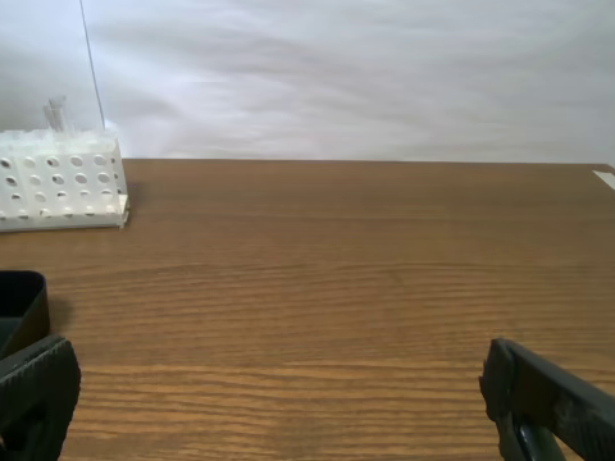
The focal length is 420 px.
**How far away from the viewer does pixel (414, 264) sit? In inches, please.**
Around 17 in.

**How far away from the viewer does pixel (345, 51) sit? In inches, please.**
Around 22 in.

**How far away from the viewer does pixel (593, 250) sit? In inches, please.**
Around 19 in.

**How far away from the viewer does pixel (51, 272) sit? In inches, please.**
Around 15 in.

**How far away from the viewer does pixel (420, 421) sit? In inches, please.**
Around 11 in.

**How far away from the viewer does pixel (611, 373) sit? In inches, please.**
Around 13 in.

